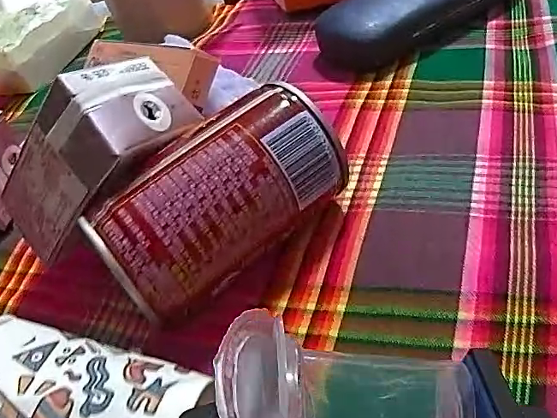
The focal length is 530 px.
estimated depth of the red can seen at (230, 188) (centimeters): 15.7
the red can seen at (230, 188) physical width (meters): 0.045
